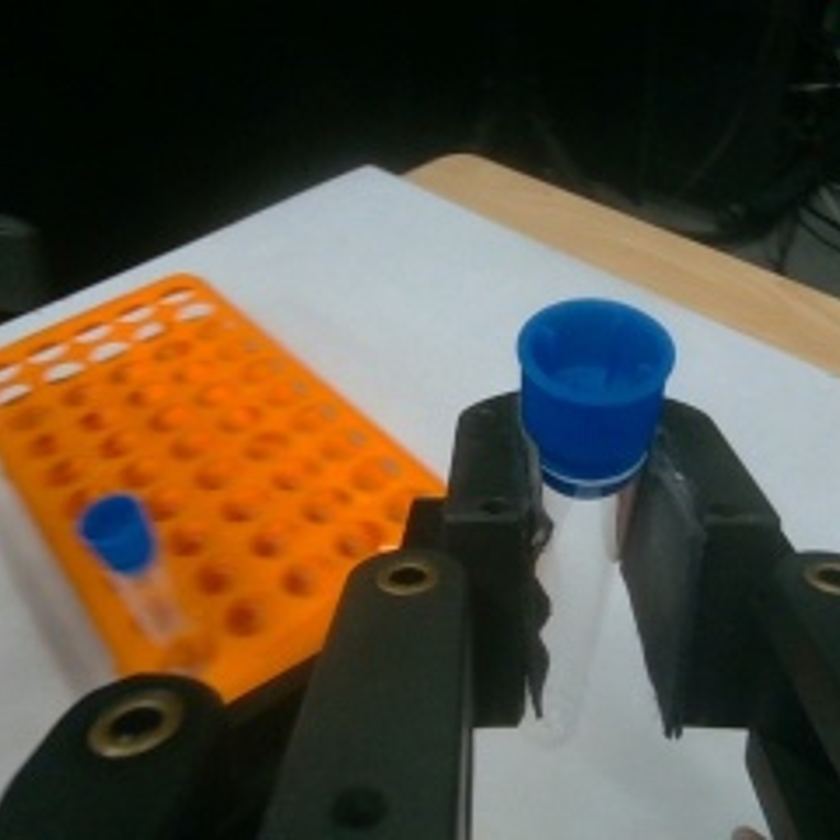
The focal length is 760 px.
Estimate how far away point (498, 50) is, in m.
1.49
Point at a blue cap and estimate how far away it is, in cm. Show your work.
Location: (593, 344)
Edges: (596, 302), (596, 491)
Span in the image = 491 - 302 = 189 px
Physical span ~ 1.9 cm
Distance from the camera = focal length * physical span / span in the image = 760 * 1.9 / 189 = 7.6 cm
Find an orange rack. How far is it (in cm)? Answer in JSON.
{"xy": [152, 400], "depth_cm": 33.7}
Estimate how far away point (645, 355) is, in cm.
7.4
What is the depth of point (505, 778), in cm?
25.7
